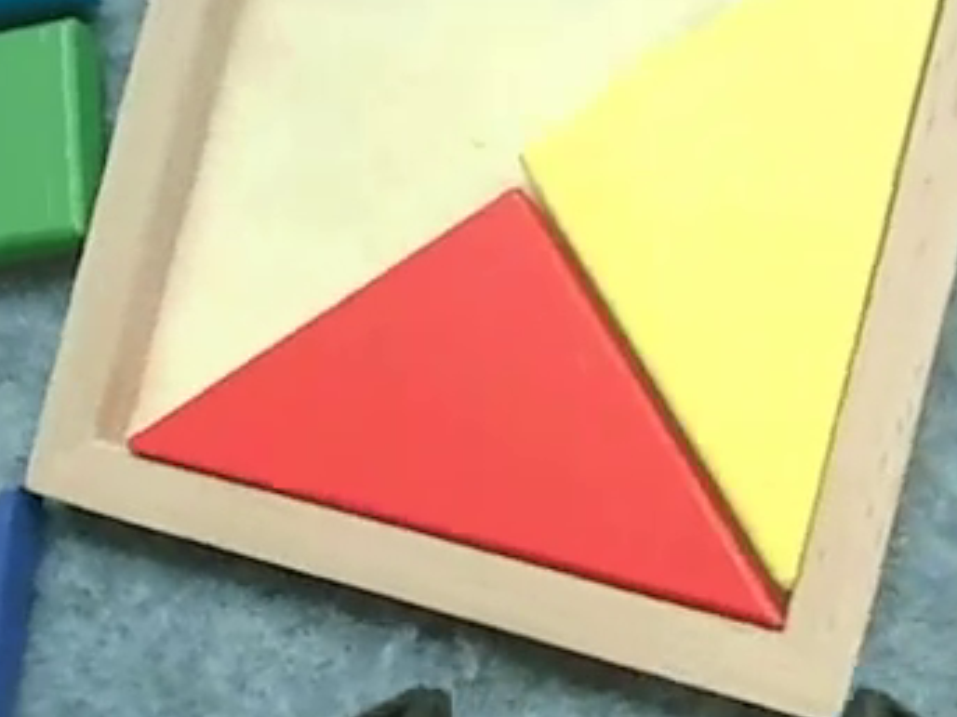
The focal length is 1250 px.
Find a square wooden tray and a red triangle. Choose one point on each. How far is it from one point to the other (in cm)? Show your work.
Square wooden tray: pixel (790, 670), depth ≈ 15.7 cm
Red triangle: pixel (470, 403), depth ≈ 16.9 cm
Difference across the image ≈ 5.3 cm
Depth difference = 16.9 - 15.7 = 1.2 cm
Distance = √(difference across the image² + depth difference²) = √(5.3² + 1.2²) = 5.4 cm
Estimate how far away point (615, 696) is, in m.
0.17
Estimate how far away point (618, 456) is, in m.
0.16
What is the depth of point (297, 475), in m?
0.17
